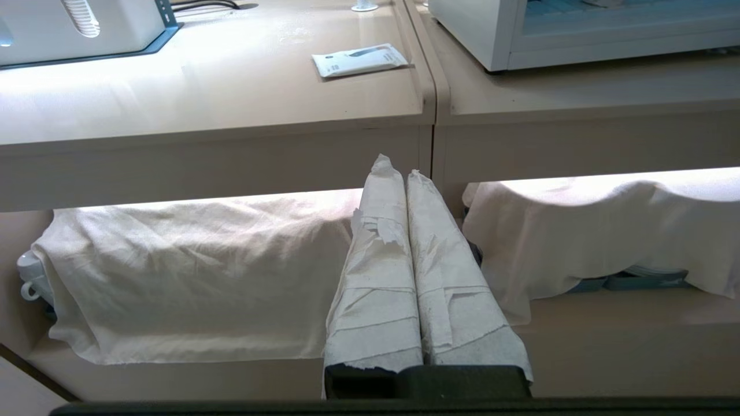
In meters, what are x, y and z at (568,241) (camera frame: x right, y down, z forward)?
(0.365, 0.064, 0.696)

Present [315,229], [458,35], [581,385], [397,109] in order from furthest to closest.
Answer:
[581,385] → [315,229] → [458,35] → [397,109]

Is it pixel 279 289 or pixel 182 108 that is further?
pixel 279 289

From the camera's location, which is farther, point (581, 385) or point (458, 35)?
point (581, 385)

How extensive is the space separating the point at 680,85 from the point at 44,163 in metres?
0.760

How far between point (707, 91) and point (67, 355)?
1.154 m

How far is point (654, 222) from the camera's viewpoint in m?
0.681

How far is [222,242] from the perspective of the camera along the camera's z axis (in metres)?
0.735

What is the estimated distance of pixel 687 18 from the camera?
454mm

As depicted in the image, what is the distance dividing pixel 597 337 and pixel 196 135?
82.0 centimetres

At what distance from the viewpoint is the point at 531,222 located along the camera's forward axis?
2.238 ft

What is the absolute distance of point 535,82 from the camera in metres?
0.457

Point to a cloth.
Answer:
[191,271]

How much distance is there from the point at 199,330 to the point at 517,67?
0.756 metres

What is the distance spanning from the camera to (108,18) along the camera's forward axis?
0.618m

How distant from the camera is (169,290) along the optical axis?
76.0 cm

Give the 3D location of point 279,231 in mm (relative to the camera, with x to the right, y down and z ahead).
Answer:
(-181, 46, 726)

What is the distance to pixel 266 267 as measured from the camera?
0.726m
